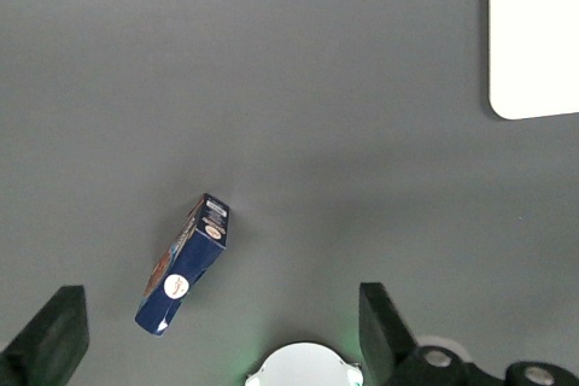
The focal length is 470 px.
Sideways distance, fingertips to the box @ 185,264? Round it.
Left 3 inches.
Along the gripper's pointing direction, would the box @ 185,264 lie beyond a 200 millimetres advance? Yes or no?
Yes.
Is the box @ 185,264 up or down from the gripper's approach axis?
Down.
